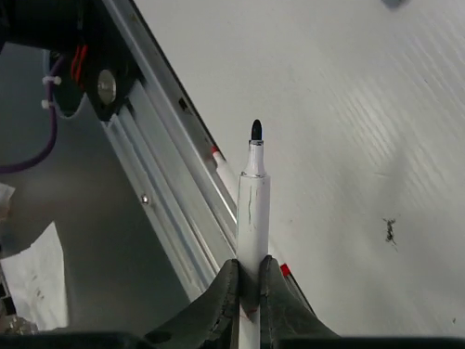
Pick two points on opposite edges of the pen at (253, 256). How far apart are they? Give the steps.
Real span: about 1.1 cm
Edge pixels: (237, 256), (265, 256)
Span in pixels = 265 - 237 = 28 px
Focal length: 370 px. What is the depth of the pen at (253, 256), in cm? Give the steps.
Depth = focal length * real span / span in pixels = 370 * 1.1 / 28 = 14.5 cm
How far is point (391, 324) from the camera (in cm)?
19.3
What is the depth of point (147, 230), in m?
0.326
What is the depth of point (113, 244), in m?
0.371
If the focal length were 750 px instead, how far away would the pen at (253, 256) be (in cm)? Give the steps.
Depth = focal length * real span / span in pixels = 750 * 1.1 / 28 = 29.5 cm
